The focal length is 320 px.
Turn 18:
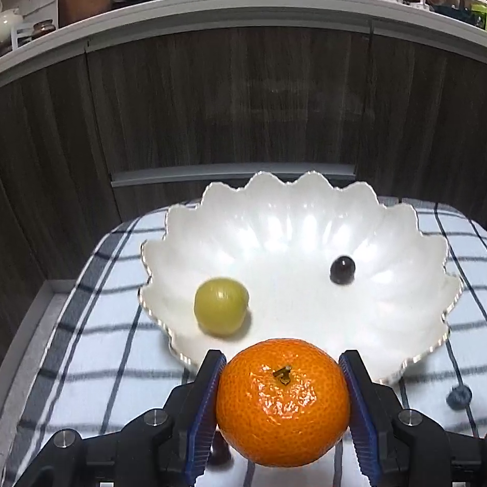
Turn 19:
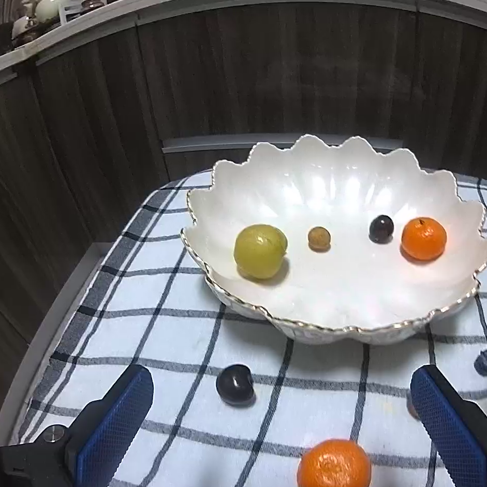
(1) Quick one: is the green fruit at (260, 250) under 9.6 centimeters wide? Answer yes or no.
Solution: yes
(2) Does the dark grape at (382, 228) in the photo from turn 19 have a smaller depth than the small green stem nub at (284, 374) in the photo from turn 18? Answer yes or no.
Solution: no
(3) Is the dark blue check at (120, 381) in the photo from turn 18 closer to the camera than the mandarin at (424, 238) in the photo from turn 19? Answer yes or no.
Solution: yes
